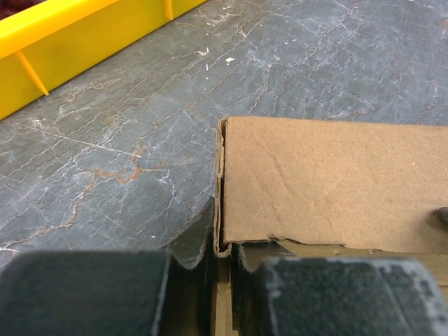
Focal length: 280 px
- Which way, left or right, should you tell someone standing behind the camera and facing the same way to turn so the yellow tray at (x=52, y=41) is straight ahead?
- Left
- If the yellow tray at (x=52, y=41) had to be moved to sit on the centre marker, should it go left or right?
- Right
